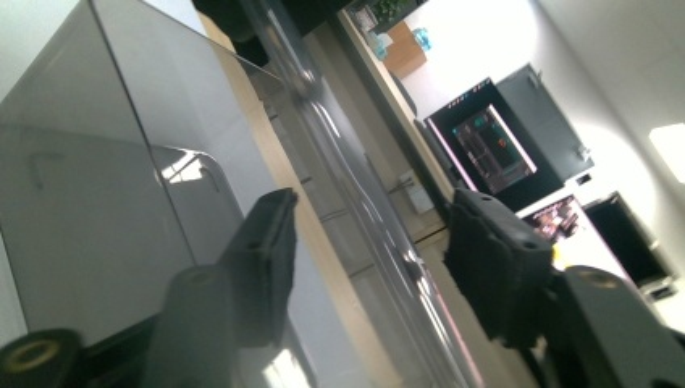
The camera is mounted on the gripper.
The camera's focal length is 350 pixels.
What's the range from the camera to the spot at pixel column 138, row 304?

Maybe 11.5 cm.

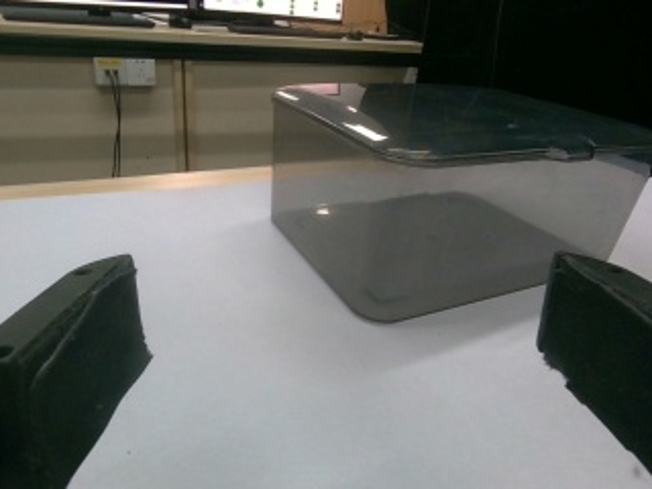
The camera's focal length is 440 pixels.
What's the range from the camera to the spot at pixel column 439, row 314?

Maybe 27.2 cm.

